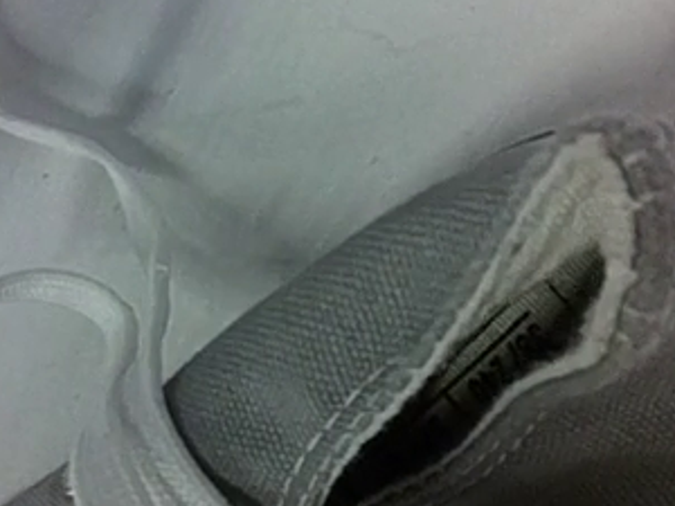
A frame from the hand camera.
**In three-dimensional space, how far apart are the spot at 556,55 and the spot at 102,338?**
about 11.3 cm

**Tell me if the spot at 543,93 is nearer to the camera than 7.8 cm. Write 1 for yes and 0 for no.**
0

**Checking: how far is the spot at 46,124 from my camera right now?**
about 17.8 cm

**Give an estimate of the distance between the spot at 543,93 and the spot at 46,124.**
about 11.8 cm

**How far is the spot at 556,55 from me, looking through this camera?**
about 12.7 cm

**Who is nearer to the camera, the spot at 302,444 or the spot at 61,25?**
the spot at 302,444

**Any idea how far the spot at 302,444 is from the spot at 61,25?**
about 13.4 cm

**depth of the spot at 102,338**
about 16.9 cm

